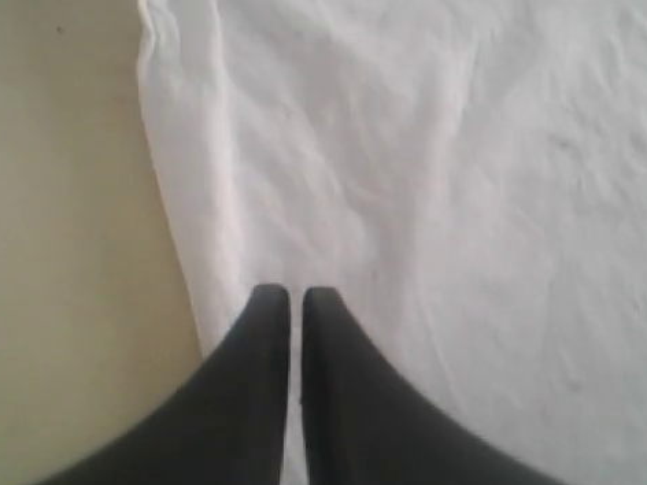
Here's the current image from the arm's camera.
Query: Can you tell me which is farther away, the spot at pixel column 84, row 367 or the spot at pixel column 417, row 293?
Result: the spot at pixel column 417, row 293
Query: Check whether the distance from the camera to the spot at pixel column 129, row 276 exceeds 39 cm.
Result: nope
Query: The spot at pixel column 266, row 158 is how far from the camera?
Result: approx. 26.9 cm
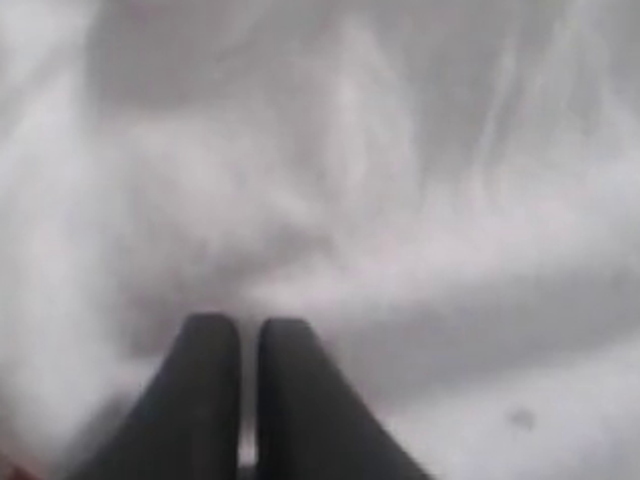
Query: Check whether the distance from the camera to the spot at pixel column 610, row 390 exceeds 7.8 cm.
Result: yep
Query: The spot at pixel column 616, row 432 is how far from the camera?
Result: approx. 15.5 cm
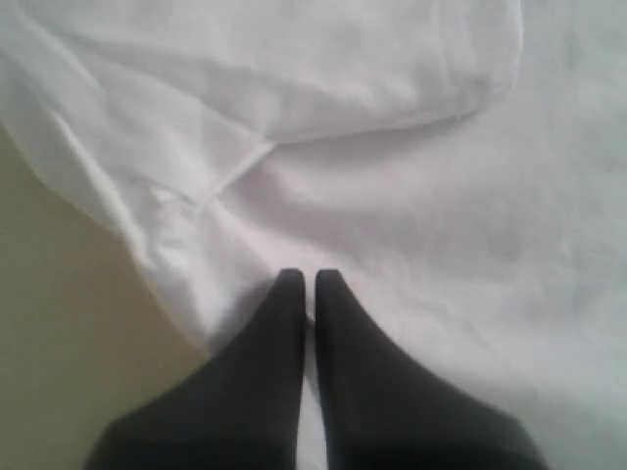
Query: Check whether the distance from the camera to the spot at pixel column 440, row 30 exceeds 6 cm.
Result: yep
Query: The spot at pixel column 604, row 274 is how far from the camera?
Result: approx. 15.7 cm
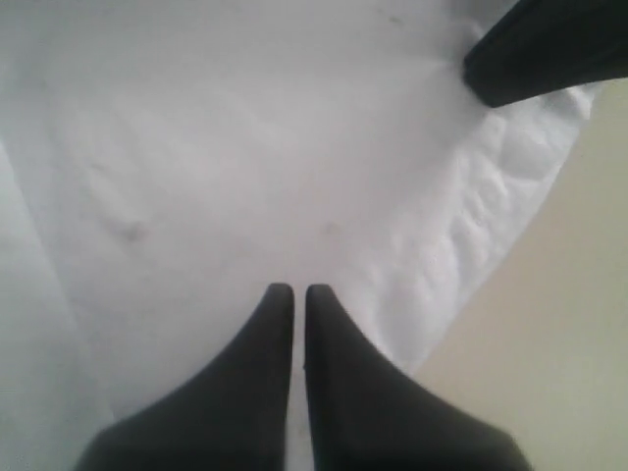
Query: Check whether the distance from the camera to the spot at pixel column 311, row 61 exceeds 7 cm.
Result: yep
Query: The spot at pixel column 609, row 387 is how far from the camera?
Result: approx. 20.7 cm
